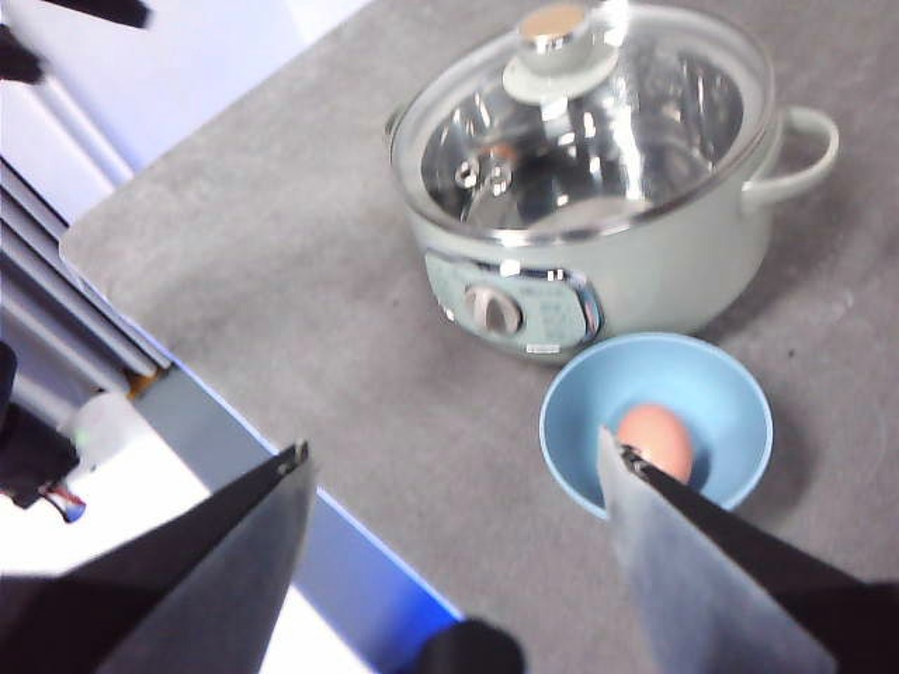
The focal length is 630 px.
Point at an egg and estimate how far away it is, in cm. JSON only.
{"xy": [655, 441], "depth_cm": 35.4}
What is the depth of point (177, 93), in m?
1.356
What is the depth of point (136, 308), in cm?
62.0
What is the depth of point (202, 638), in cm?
8.5
